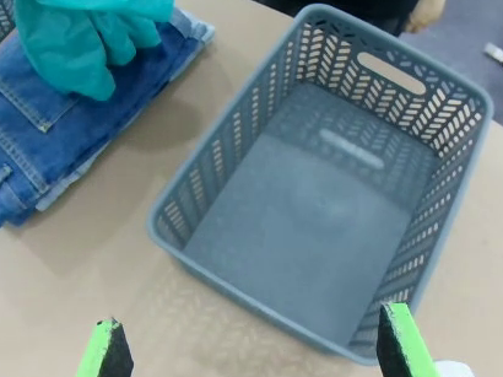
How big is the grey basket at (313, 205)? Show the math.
Real size ≈ 22.1 cm
Edges: (223, 115), (442, 243)
Apparent size = √((442 − 223)² + (243 − 115)²) = 254 px
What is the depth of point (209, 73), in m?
0.549
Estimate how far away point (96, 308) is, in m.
0.436
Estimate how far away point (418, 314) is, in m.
0.463
